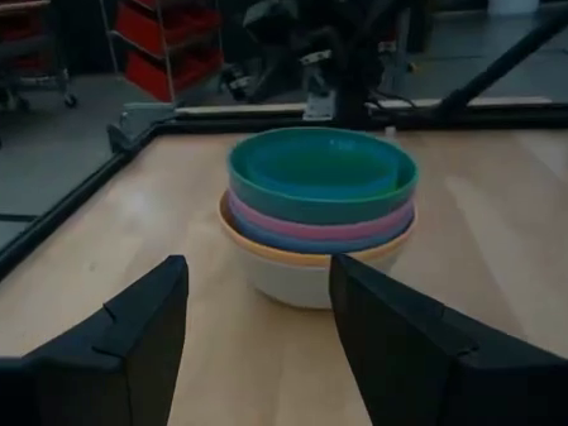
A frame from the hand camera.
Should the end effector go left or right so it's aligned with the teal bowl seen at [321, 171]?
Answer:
right
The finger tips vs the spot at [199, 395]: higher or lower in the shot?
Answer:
higher
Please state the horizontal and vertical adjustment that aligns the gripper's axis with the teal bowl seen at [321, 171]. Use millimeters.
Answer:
79 millimetres right / 50 millimetres down
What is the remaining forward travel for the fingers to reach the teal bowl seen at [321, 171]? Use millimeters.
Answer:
282 millimetres
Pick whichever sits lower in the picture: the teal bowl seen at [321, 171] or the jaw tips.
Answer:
the jaw tips
